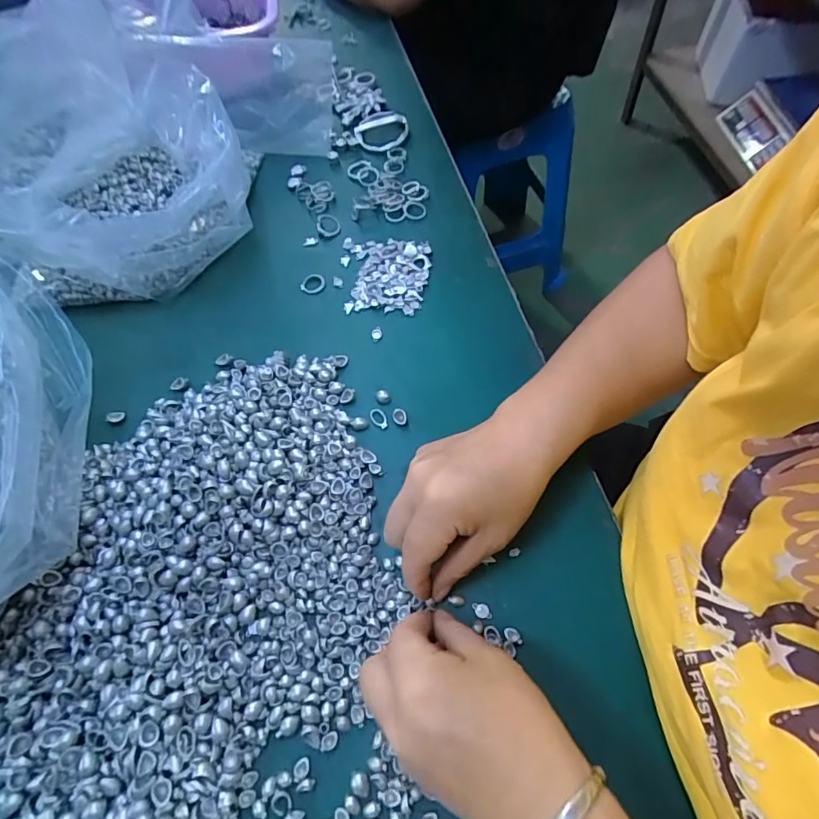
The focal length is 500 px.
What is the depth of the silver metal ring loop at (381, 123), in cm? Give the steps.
Endpoints: (353, 132), (408, 132)
Physical span ≈ 6.0 cm
Span in the image = 408 - 353 = 55 px
Distance = focal length * physical span / span in the image = 500 * 6.0 / 55 = 54.5 cm
